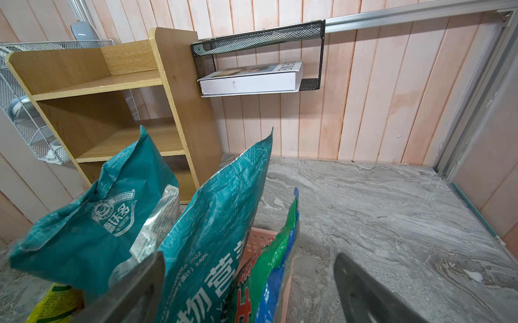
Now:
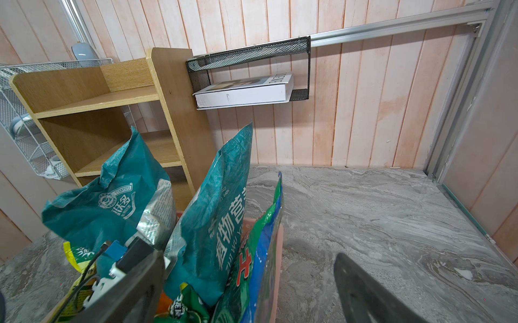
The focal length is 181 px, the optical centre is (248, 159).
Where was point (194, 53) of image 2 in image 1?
[199, 36]
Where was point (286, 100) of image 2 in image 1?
[296, 89]
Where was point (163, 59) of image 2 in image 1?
[167, 41]
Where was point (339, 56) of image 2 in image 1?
[353, 43]
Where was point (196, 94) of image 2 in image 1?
[201, 81]
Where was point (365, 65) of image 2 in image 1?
[381, 55]
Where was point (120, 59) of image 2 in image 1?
[122, 40]
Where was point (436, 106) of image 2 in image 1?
[453, 101]
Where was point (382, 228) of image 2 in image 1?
[389, 226]
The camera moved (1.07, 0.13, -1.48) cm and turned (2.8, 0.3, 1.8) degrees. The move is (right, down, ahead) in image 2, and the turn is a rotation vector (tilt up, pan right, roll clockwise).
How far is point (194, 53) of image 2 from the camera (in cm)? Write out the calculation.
In image 1: (199, 36)
Lens distortion: small, but non-square pixels can throw off triangulation
Estimated depth ≈ 62.0 cm
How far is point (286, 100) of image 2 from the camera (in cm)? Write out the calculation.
In image 1: (296, 89)
Lens distortion: small
Corrected for the turn = (296, 89) rotated by (-2.8, -0.3, -1.8) degrees = (292, 98)
Parallax in x = 292 - 286 = 6 px, too small to triangulate
Estimated depth ≈ 45.5 cm
